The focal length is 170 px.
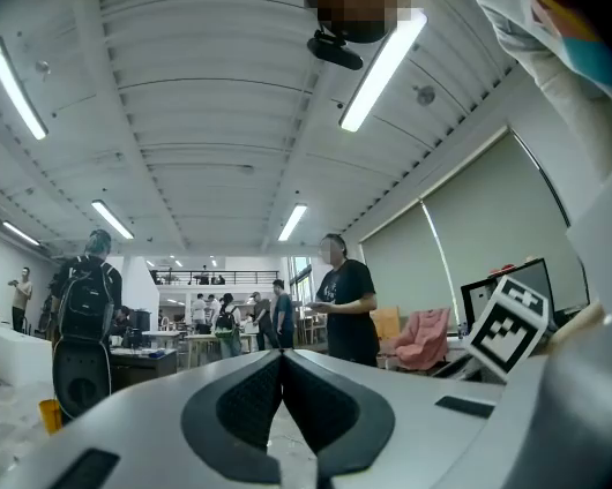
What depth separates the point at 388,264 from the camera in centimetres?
341.7

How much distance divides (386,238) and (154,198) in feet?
13.64

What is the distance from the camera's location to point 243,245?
417.7cm

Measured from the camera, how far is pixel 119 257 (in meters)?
2.80

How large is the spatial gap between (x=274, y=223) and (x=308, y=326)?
3145mm

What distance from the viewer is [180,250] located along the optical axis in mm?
3458

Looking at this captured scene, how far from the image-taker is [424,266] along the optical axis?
8.977ft

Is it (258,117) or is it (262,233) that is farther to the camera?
(262,233)

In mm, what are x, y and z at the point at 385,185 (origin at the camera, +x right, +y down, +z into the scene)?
(1374, -1038, 2927)

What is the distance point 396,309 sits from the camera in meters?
2.83

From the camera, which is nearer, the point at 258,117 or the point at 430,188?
the point at 258,117

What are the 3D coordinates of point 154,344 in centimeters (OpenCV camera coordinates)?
(-356.2, 232.9, 278.1)

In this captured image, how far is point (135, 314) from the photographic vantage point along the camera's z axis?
2837mm

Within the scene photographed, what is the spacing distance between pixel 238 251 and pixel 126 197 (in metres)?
2.66

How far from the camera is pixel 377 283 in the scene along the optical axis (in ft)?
12.05

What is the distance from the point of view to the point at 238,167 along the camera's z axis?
83.48 inches

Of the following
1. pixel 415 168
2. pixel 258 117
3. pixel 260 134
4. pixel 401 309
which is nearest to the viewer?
pixel 258 117

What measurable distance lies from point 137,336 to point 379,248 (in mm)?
4066

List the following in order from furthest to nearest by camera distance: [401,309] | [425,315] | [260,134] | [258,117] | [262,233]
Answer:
[262,233] > [401,309] > [425,315] > [260,134] > [258,117]

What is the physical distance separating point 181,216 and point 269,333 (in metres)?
2.90

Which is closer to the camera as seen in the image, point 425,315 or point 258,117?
point 258,117

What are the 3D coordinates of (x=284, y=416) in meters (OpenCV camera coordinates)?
(-0.149, 1.682, 1.223)

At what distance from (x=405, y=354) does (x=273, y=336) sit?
96.89 inches
